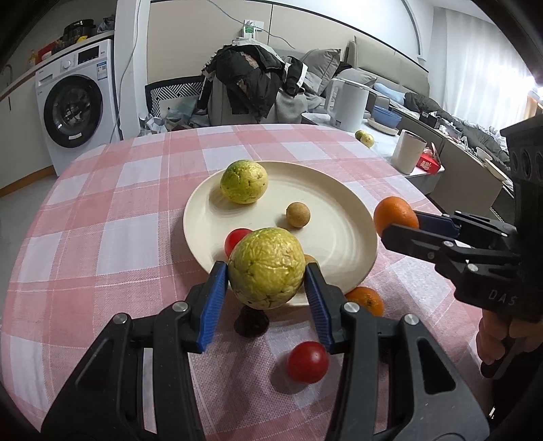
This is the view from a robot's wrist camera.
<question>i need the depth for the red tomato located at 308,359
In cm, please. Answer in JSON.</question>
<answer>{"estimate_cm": 10.6}</answer>
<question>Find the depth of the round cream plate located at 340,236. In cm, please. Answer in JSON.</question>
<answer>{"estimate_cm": 22.1}</answer>
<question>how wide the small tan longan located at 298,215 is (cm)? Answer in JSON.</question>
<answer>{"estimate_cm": 2.5}</answer>
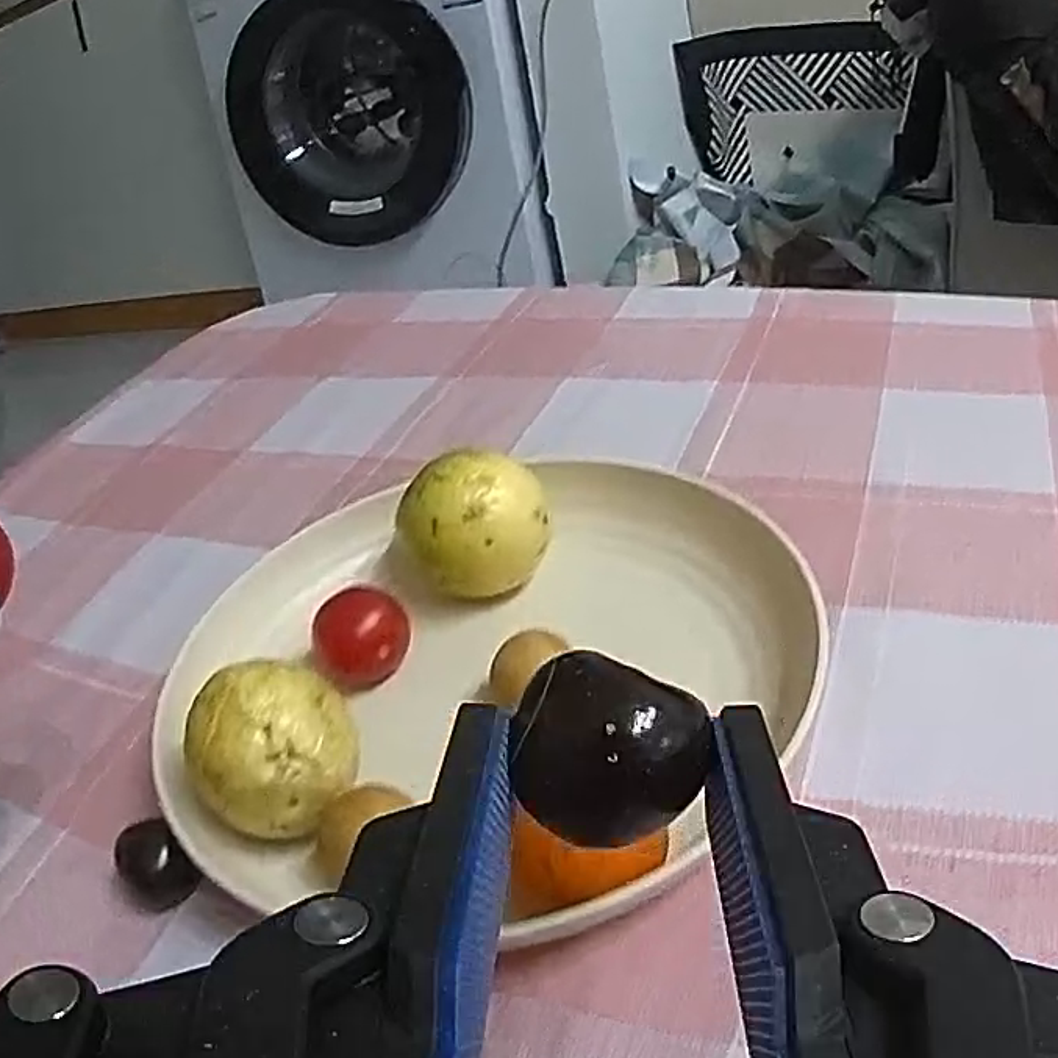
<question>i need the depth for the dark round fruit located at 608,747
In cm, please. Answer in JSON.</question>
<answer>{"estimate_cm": 10.9}</answer>
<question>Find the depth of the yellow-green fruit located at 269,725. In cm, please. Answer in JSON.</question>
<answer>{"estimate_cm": 21.7}</answer>
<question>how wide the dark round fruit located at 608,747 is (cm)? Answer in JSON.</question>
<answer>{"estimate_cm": 2.4}</answer>
